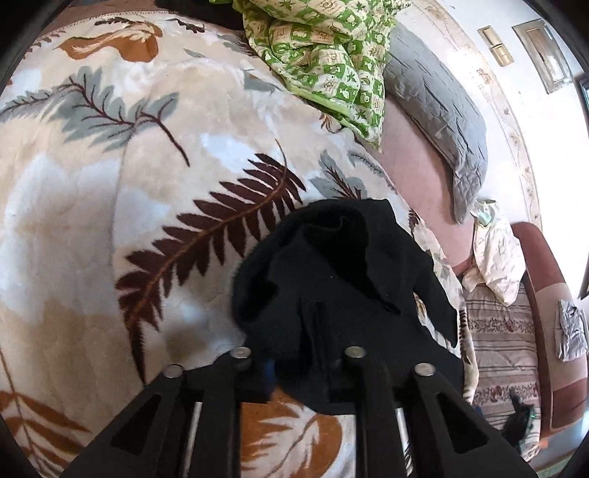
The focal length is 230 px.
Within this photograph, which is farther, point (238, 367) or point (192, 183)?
point (192, 183)

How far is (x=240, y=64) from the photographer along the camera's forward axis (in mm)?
255

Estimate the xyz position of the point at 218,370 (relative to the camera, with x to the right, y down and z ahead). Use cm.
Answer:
(-2.7, 4.1, 6.9)

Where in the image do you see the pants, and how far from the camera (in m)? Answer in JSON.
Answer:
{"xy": [339, 280], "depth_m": 0.189}

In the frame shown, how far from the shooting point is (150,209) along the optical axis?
3.97 inches

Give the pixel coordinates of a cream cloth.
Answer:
(497, 258)

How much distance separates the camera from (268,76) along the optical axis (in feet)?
0.97

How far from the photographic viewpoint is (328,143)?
1.044 feet

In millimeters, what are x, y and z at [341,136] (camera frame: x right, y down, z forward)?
(78, -206, 363)

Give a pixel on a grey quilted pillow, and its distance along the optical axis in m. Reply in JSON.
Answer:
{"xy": [437, 110], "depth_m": 0.399}

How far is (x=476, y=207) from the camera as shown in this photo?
0.59m

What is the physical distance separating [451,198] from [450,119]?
24.6 centimetres

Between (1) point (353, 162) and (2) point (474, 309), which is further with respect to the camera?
(2) point (474, 309)

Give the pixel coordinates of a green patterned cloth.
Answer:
(332, 55)

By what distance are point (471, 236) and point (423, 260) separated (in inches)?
20.62

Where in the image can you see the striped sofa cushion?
[504,341]

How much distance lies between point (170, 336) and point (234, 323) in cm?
4.0

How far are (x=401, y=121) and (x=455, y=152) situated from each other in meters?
0.17

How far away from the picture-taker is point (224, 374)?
0.07 meters

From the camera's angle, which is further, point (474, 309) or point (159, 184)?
point (474, 309)

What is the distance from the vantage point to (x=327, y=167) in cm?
29.4

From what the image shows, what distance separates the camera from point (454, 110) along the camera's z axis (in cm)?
38.9
